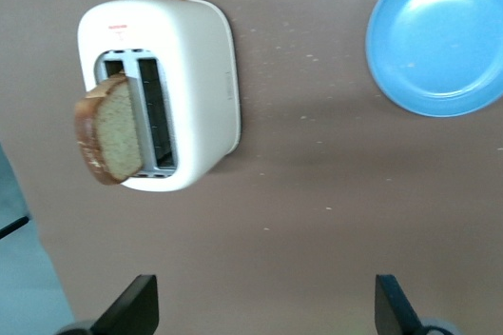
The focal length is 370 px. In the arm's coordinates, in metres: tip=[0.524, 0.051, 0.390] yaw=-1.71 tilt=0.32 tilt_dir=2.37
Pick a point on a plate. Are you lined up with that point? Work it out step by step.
Plate: pixel (452, 33)
Spot straight below the gripper: (337, 92)
Error right in the picture ≈ 0.146 m
Error up in the picture ≈ 0.082 m
Picture right, in the arm's axes = (cos(yaw), sin(yaw)) = (cos(-1.71), sin(-1.71)) = (-0.139, -0.990)
Picture up, in the arm's axes = (-sin(yaw), cos(yaw)) = (0.990, -0.139)
Move = error right × picture right + error up × picture up = 0.146 × (-0.139, -0.990) + 0.082 × (0.990, -0.139) = (0.061, -0.156) m
New position = tip + move = (0.524, 0.051) + (0.061, -0.156) = (0.585, -0.105) m
Distance to move = √(0.061² + (-0.156)²) = 0.168 m
Lined up (within 0.02 m)? 0.168 ≥ 0.02, so no
